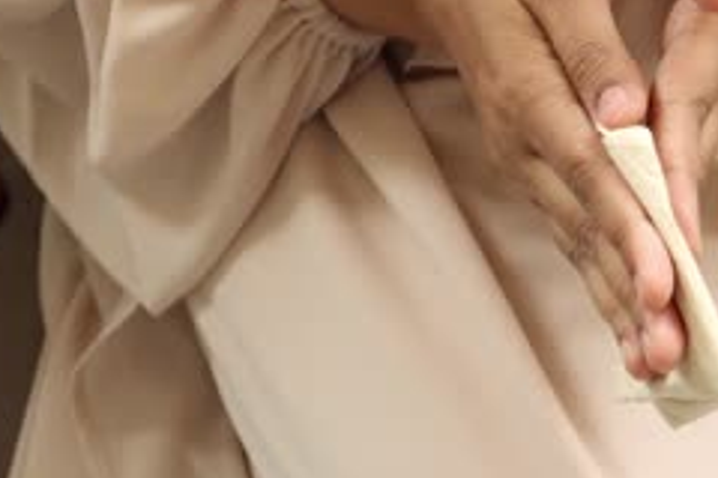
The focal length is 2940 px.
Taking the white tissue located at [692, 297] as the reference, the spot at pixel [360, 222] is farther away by twenty-two centimetres.
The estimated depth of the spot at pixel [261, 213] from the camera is one hundred twenty-three centimetres.
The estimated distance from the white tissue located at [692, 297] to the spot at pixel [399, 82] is thirty centimetres.
